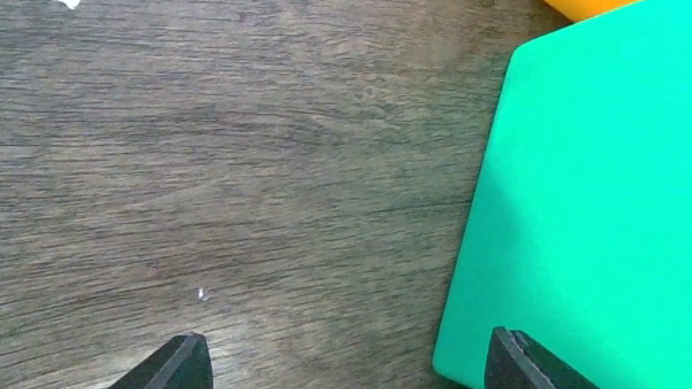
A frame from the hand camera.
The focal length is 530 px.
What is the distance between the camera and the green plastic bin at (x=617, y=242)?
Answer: 96 millimeters.
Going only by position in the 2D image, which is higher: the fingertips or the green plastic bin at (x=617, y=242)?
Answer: The green plastic bin at (x=617, y=242).
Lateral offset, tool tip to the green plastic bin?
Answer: Right by 49 millimeters.
